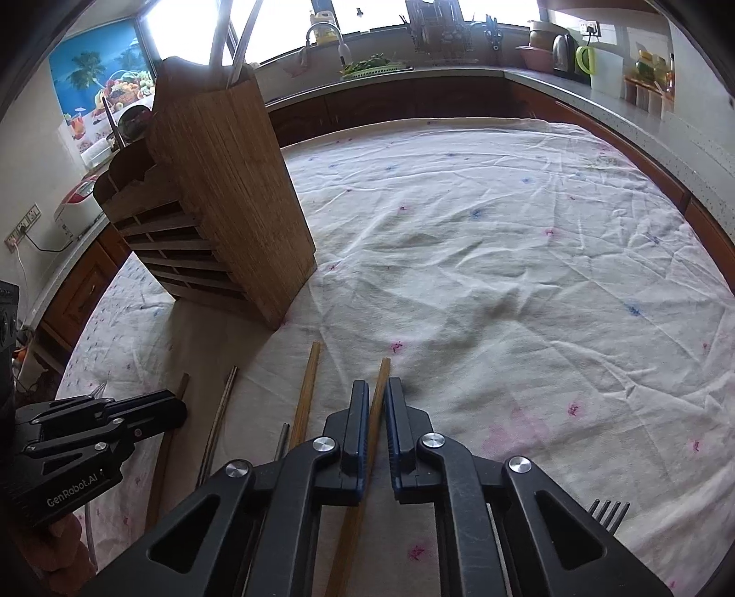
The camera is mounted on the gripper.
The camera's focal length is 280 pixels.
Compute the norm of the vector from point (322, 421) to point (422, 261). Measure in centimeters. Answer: 11.0
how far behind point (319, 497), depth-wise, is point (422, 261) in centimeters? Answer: 10.9
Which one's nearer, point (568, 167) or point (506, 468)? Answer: point (506, 468)
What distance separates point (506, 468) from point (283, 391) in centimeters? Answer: 11.1
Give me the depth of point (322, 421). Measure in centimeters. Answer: 12.0
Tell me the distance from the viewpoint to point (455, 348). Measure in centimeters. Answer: 13.2
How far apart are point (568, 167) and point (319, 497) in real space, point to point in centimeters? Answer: 34.1
